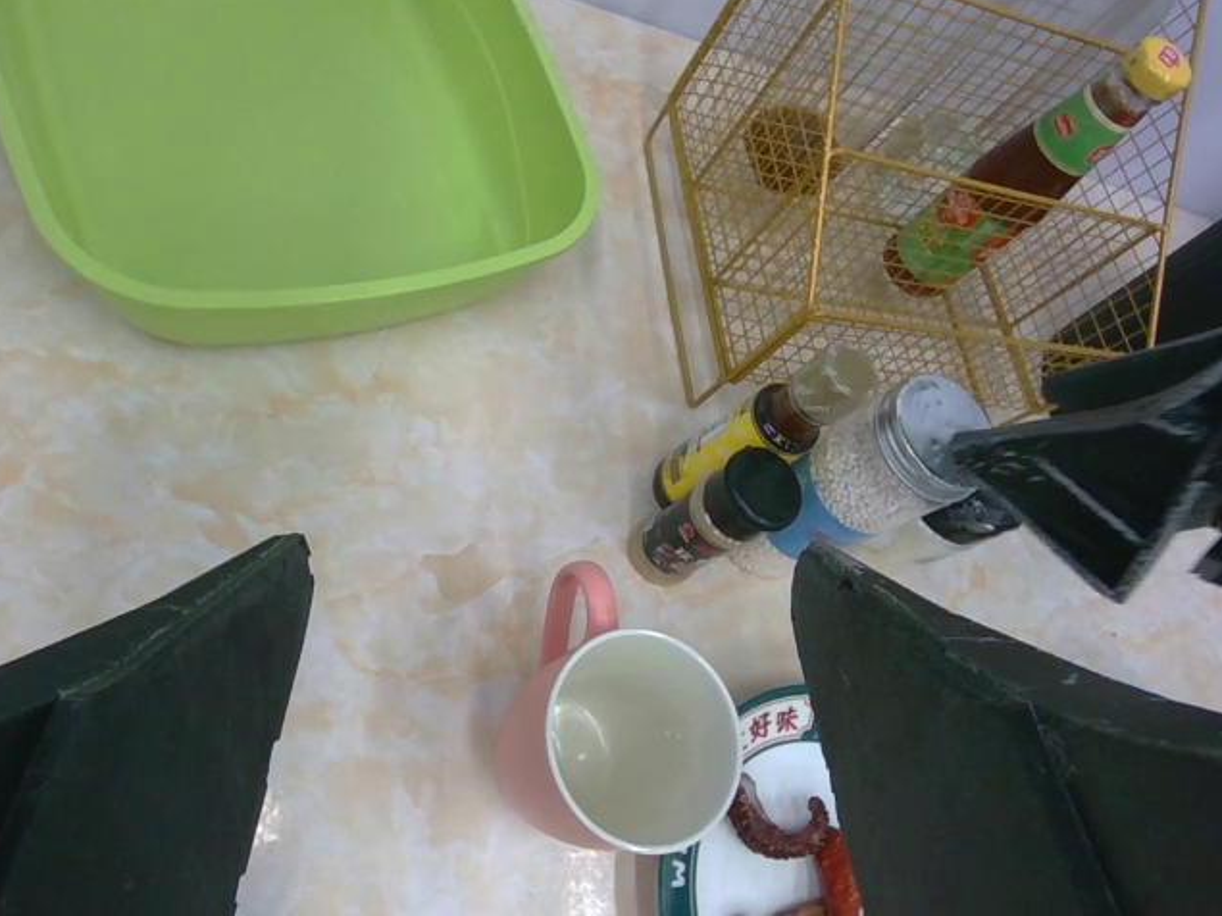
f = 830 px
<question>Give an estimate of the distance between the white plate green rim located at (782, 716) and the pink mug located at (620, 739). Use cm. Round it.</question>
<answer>~11 cm</answer>
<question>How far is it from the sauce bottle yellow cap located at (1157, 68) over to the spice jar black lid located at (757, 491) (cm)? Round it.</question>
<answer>~30 cm</answer>
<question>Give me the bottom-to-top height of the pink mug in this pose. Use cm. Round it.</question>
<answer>~10 cm</answer>
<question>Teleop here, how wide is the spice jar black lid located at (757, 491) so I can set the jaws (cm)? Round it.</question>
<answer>~4 cm</answer>
